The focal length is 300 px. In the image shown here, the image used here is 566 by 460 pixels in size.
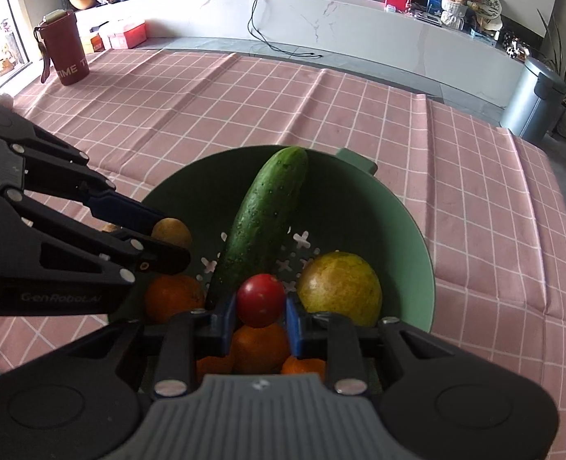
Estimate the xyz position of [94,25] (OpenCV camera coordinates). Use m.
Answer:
(-1.390, -1.553, 1.595)

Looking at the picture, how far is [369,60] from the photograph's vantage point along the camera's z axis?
4.650 ft

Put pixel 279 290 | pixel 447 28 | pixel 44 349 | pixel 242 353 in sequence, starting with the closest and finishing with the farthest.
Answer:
pixel 279 290, pixel 242 353, pixel 44 349, pixel 447 28

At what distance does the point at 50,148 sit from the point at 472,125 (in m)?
0.533

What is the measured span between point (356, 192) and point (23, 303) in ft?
0.685

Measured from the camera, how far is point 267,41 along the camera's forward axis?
1.511 meters

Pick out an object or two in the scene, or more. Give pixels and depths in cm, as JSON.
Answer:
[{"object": "brown kiwi", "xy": [172, 233], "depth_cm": 17.2}, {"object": "yellow-green mango", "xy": [340, 288], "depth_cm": 18.0}, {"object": "cucumber", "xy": [266, 213], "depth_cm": 19.9}, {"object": "red tomato", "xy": [260, 299], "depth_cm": 13.2}, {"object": "red tumbler", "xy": [66, 53], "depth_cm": 41.9}, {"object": "green bowl", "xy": [410, 237], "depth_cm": 18.8}]

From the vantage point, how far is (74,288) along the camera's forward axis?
82mm

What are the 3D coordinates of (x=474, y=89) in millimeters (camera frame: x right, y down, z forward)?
(1056, -747, 1299)

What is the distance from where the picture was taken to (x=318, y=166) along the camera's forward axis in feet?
0.737

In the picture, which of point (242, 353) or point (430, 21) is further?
point (430, 21)

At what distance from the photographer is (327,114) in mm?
392

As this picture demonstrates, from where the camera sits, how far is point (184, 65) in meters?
0.481

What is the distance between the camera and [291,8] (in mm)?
1307

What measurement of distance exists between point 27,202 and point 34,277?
39 millimetres

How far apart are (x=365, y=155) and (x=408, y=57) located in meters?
1.390

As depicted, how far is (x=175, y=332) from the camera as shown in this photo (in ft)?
0.256

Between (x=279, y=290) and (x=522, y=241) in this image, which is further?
(x=522, y=241)
